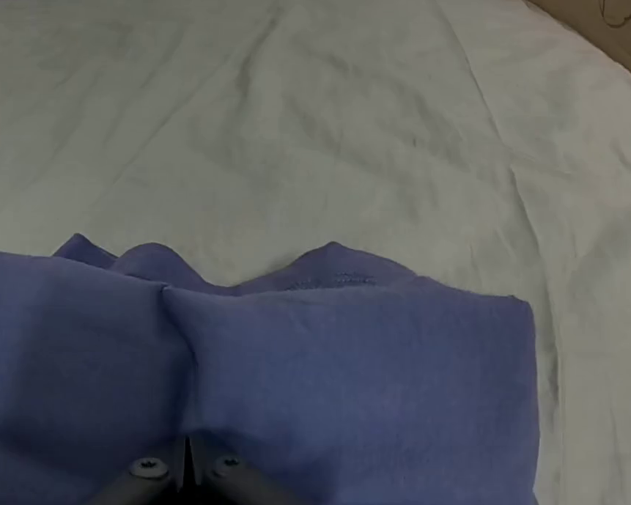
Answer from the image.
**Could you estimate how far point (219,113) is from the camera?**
0.258 m

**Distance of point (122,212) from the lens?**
0.188 m

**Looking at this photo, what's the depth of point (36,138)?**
0.227 m

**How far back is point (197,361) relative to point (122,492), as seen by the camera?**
0.050 m

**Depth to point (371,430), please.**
0.116 m

